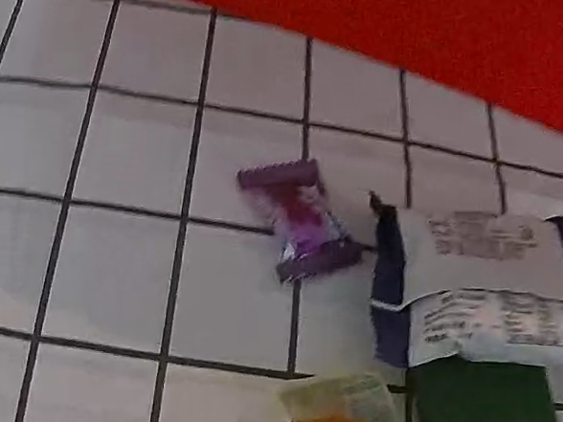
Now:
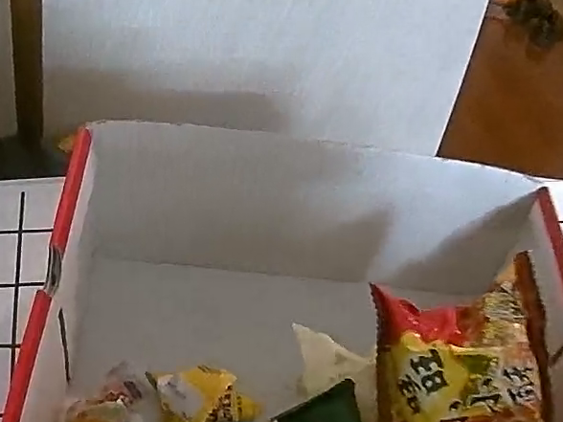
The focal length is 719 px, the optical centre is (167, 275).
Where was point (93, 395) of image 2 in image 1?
out of view
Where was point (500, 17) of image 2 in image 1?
out of view
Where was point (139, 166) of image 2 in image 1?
out of view
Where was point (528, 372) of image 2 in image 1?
out of view
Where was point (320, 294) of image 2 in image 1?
out of view
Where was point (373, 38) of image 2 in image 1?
out of view
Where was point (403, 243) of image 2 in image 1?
out of view
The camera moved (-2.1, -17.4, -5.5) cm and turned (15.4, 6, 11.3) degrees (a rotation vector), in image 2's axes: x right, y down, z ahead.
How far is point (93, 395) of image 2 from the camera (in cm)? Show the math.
Match in image 1: out of view, so can't triangulate
Estimated depth ≈ 39.8 cm
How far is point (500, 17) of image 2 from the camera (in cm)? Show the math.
Match in image 1: out of view, so can't triangulate
Estimated depth ≈ 235.7 cm
